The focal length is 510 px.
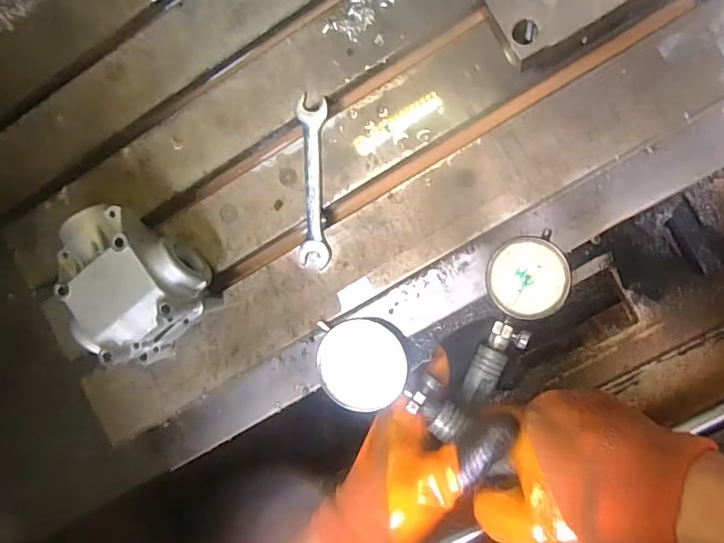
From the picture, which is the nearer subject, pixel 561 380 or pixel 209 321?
pixel 209 321

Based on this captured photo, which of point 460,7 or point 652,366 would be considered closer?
point 460,7

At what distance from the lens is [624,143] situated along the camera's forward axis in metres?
0.467

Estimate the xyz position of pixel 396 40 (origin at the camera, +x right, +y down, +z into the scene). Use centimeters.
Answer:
(3.8, -24.1, 52.5)

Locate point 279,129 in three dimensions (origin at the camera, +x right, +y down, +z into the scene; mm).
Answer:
(-86, -155, 564)

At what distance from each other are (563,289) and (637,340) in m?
0.742

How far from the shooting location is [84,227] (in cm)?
54.2

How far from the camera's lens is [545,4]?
14.51 inches

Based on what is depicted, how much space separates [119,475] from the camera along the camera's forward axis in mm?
717

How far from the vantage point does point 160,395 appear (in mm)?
631

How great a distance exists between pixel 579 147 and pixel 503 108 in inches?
3.38

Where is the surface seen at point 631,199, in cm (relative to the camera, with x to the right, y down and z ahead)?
(30.5, -8.2, 53.8)

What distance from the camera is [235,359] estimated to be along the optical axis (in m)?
0.594

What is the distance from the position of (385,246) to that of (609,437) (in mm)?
321

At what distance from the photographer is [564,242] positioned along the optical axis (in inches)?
22.31

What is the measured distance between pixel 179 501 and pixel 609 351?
41.05 inches

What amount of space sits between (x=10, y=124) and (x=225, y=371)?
38.5 cm

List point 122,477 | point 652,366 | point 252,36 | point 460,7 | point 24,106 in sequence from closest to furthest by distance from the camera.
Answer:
point 460,7, point 252,36, point 24,106, point 122,477, point 652,366

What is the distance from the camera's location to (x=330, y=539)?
0.310 meters

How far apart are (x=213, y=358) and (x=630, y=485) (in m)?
0.469

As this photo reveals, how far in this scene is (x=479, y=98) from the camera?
19.71 inches

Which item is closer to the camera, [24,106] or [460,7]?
[460,7]

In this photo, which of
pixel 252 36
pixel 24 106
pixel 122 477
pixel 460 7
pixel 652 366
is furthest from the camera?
pixel 652 366
